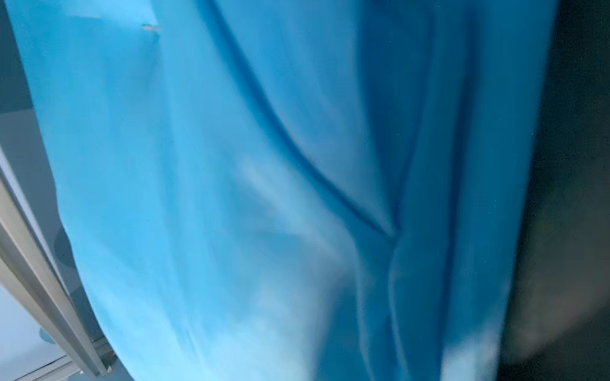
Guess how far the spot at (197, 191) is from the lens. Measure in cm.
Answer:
That's 10.1 centimetres.
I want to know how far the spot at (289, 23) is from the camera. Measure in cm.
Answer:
6.5 centimetres from the camera.
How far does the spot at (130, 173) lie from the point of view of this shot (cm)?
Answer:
It's roughly 12.6 centimetres from the lens.
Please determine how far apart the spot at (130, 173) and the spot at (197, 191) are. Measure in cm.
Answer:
~3.5 centimetres
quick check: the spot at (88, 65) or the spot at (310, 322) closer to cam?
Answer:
Closer: the spot at (310, 322)
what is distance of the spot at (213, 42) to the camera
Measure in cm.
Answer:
It's roughly 7.5 centimetres from the lens.
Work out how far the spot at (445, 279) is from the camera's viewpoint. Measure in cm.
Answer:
Roughly 7.0 centimetres.
